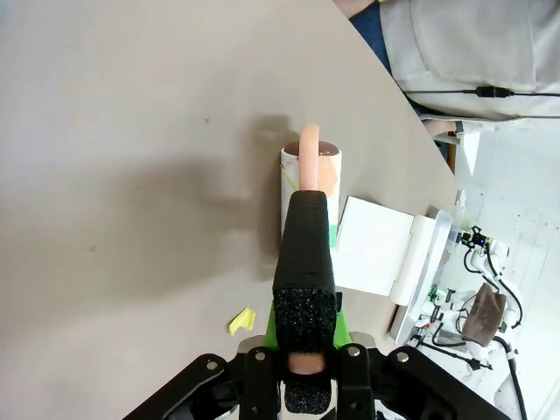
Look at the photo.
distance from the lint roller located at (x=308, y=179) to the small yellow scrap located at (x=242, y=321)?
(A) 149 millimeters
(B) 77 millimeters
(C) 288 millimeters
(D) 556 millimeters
(A)
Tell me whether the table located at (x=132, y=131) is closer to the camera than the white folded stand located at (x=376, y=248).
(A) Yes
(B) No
(A)
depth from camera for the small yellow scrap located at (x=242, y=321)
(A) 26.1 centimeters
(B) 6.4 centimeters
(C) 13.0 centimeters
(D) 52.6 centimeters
(A)
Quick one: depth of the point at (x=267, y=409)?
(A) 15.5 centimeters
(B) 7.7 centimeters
(B)
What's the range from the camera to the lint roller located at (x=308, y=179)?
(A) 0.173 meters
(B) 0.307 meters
(A)
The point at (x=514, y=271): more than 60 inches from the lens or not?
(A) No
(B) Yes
(B)
